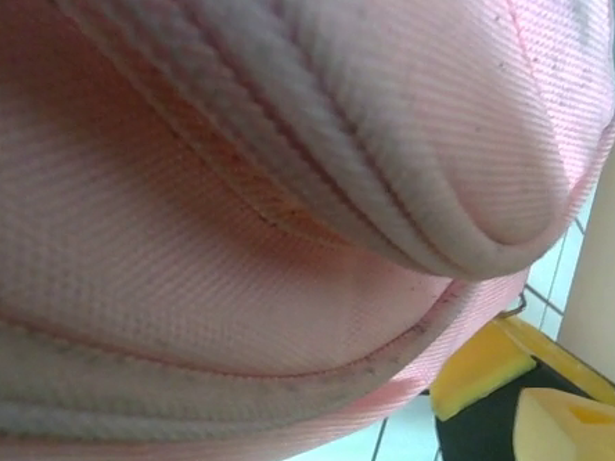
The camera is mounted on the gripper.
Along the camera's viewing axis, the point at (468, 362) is 16.2 centimeters out.
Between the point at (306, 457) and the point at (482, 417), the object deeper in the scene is the point at (306, 457).
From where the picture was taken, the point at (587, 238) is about 67.7 centimeters away.
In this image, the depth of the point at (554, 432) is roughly 7.6 centimeters.
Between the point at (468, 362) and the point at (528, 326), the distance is 4.1 centimeters.
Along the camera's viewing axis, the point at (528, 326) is 19.0 centimeters out.
